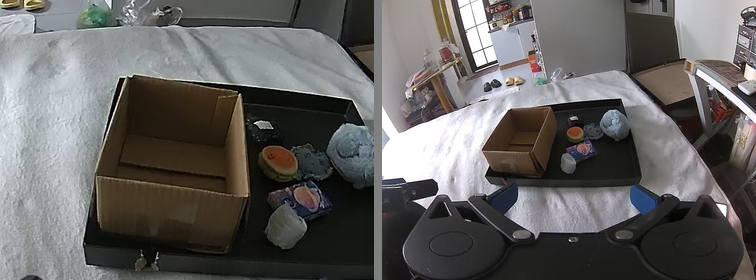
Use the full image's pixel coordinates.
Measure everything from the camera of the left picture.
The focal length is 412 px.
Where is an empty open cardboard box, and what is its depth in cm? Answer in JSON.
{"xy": [174, 167], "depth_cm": 53.5}
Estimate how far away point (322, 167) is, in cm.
56.9
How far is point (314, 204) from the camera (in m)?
0.507
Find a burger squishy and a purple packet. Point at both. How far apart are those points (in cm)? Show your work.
Burger squishy: pixel (279, 162), depth ≈ 54.5 cm
Purple packet: pixel (301, 200), depth ≈ 50.8 cm
Gap across the image ≈ 5.4 cm
Depth gap = 54.5 − 50.8 = 3.7 cm
Total distance = √(gap across the image² + depth gap²) = √(5.4² + 3.7²) = 6.5 cm
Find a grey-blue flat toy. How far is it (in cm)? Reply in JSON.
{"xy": [312, 160], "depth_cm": 57.3}
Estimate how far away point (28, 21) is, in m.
1.771
